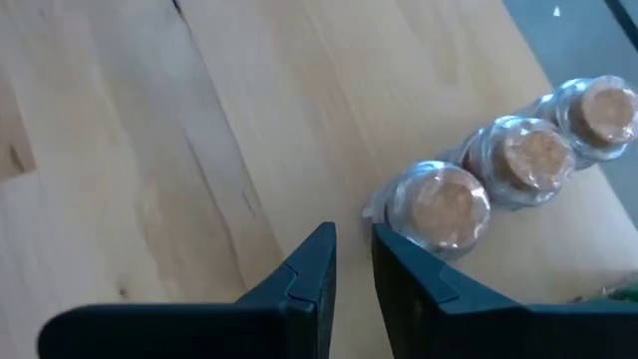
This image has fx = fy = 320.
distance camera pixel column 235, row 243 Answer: about 8.0 inches
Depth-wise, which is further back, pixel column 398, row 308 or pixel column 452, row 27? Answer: pixel column 452, row 27
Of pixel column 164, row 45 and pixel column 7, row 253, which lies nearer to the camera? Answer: pixel column 7, row 253
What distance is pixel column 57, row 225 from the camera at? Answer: about 7.5 inches
